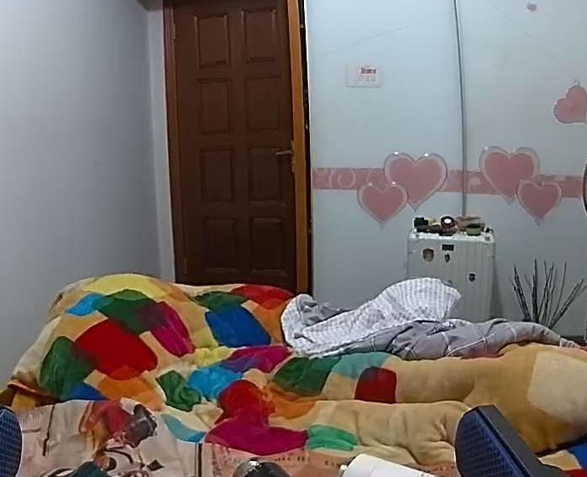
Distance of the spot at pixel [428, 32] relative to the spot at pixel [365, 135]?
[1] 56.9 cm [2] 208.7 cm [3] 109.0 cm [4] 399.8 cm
1
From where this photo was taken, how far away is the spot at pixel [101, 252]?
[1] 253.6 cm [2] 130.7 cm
1
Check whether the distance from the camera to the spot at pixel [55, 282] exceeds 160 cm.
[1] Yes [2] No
1
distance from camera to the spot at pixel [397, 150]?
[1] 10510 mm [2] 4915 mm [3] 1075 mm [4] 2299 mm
4
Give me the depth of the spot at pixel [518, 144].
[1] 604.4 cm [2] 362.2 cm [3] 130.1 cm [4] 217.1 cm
4
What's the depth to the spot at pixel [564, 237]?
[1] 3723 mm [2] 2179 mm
2
